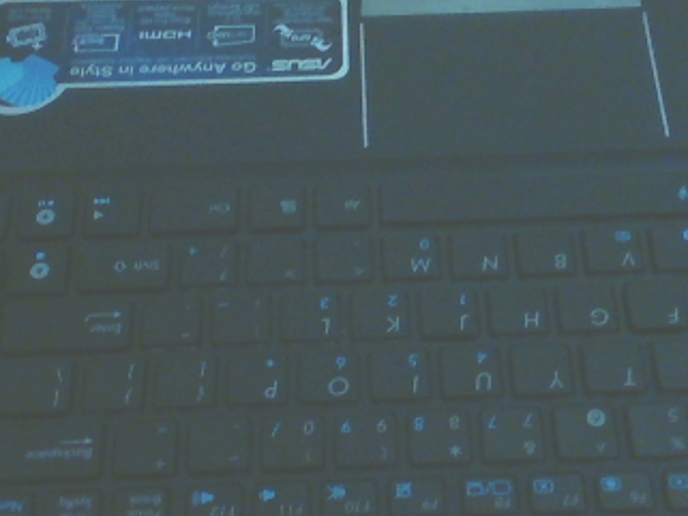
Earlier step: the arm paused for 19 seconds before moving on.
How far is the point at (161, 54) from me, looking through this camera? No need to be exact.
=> around 37 centimetres
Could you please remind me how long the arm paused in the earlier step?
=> 19 seconds.
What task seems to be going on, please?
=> Unclear; perhaps inspecting or using a laptop.
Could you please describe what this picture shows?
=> It shows a close, upside-down view of a dark laptop's keyboard, with part of its touchpad and a blue sticker on the palm rest.
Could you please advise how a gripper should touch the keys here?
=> Press gently straight down on one key at a time, without prying at its edges.
